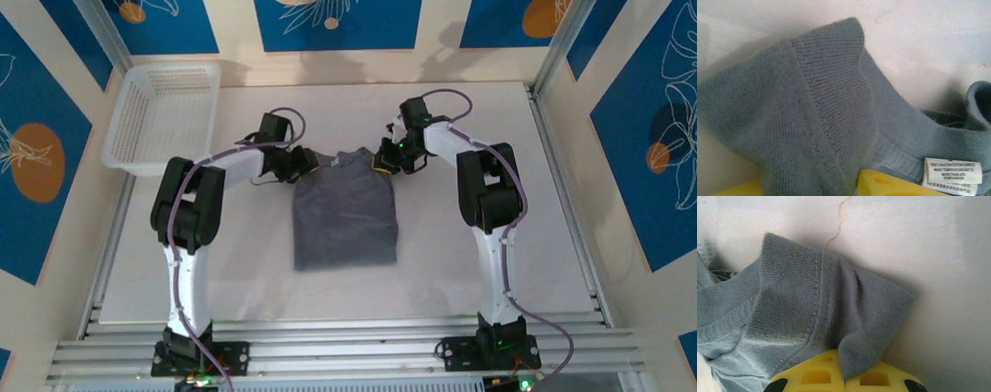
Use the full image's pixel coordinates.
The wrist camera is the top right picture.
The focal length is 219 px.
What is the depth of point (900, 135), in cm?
10.6
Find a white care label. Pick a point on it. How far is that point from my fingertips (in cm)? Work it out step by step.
Where the fingertips would meet: pixel (826, 180), depth ≈ 9.4 cm
White care label: pixel (953, 176), depth ≈ 10.6 cm
Forward = object depth - fingertip depth = 10.6 - 9.4 = 1.2 cm
Right of the fingertips ≈ 6.2 cm
Down from the fingertips ≈ 0.3 cm
Distance = sqrt(forward^2 + right^2 + down^2) = sqrt(1.2^2 + 6.2^2 + 0.3^2) = 6.3 cm
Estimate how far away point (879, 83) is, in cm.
10.3
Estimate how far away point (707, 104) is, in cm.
6.5
